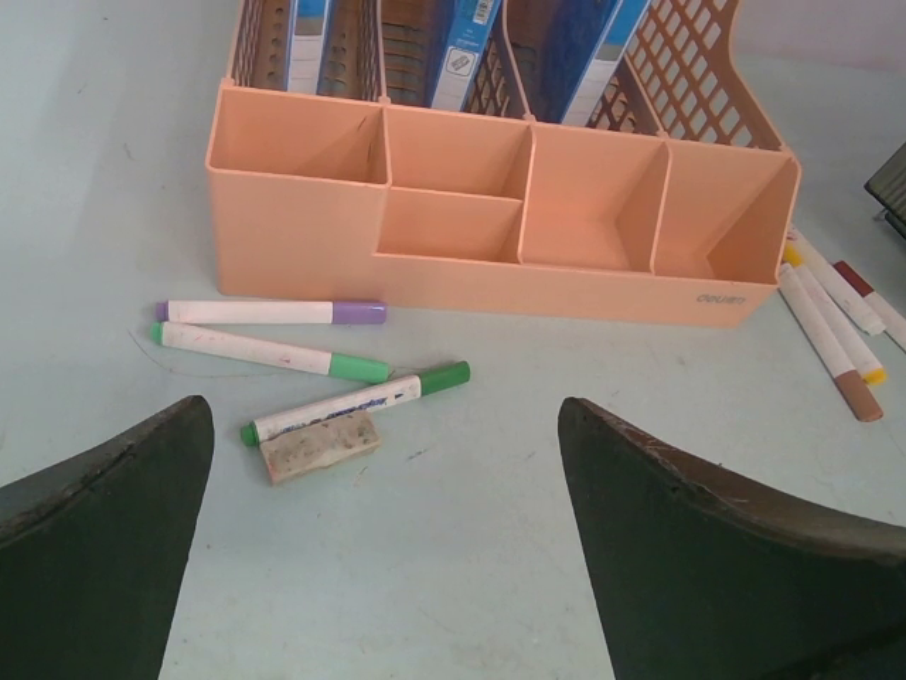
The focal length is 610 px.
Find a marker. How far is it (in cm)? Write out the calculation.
Position in the image: (408, 388)
Edges: (241, 436), (469, 371)
Apparent size = sqrt((469 - 241)^2 + (436 - 371)^2) = 237 px
True size: about 12.2 cm
Distance = focal length * true size / apparent size = 610 * 12.2 / 237 = 31.4 cm
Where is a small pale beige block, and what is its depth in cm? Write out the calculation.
Position in the image: (307, 449)
Edges: (266, 463), (374, 427)
Apparent size = sqrt((374 - 266)^2 + (463 - 427)^2) = 114 px
True size: about 5.3 cm
Distance = focal length * true size / apparent size = 610 * 5.3 / 114 = 28.4 cm
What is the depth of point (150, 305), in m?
0.33
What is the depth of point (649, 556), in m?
0.10
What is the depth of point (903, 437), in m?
0.36
